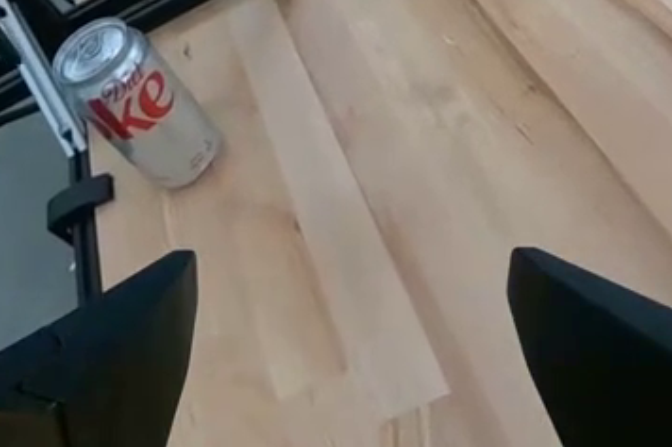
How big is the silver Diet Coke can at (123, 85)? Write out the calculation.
Physical size ≈ 12.6 cm
Edge pixels: (72, 34), (204, 166)
Apparent size = √((204 - 72)² + (166 - 34)²) = 187 px
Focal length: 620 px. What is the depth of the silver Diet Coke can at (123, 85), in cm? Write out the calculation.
Depth = focal length · physical size / apparent size = 620 · 12.6 / 187 = 41.8 cm
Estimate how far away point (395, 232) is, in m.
0.376
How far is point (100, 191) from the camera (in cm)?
47.9
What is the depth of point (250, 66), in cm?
50.7
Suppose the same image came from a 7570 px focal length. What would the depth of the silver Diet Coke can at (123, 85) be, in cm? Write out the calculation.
Depth = focal length · physical size / apparent size = 7570 · 12.6 / 187 = 510.1 cm
